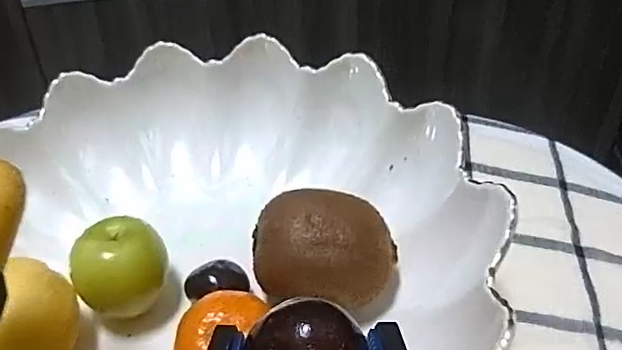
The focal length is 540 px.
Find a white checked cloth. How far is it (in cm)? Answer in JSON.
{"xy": [604, 296], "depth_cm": 25.5}
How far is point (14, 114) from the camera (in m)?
0.955
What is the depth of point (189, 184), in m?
0.319
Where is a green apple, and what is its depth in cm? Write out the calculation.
Pixel: (118, 266)
Edges: (97, 222), (143, 314)
Size in the image = √((143 − 97)² + (314 − 222)²) = 103 px
Actual size ≈ 4.8 cm
Distance from the camera = focal length × actual size ÷ size in the image = 540 × 4.8 ÷ 103 = 25.2 cm
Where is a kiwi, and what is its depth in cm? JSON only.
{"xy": [325, 248], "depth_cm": 22.5}
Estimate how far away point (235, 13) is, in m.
0.769
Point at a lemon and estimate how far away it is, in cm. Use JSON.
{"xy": [29, 340], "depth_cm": 20.3}
